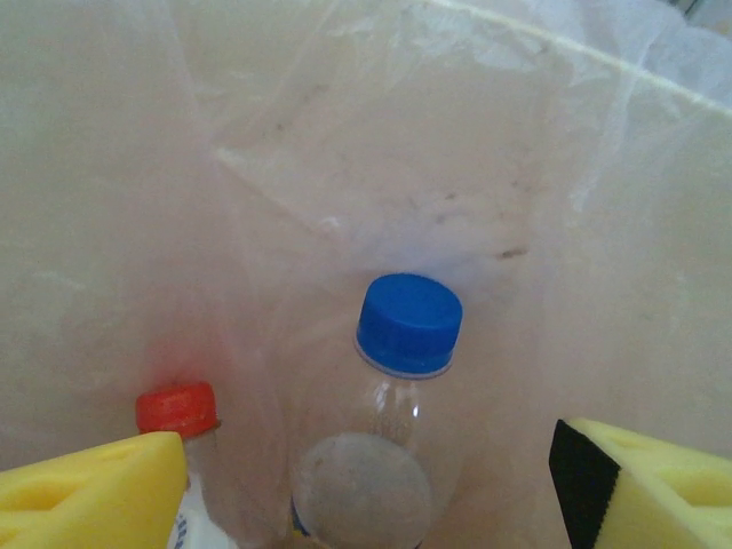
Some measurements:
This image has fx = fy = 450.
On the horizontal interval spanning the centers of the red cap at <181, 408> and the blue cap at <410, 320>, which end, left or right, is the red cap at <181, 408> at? left
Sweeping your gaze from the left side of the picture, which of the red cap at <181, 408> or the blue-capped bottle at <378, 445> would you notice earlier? the red cap
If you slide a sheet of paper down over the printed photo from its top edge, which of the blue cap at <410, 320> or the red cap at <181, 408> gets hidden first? the blue cap
